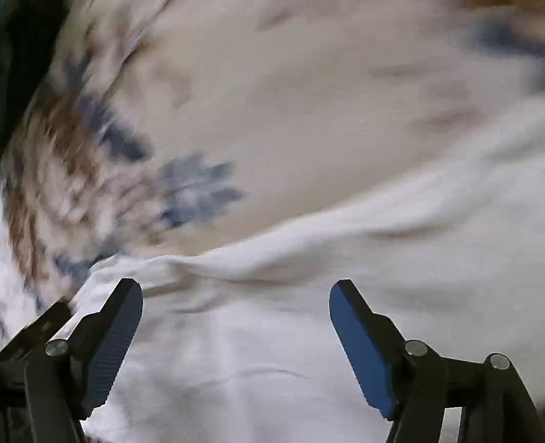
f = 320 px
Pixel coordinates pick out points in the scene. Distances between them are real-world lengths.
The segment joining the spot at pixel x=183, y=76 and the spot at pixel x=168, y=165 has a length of 72 mm.
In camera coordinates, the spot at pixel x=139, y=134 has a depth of 247 mm.
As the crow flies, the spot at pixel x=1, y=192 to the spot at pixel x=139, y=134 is 385 mm.
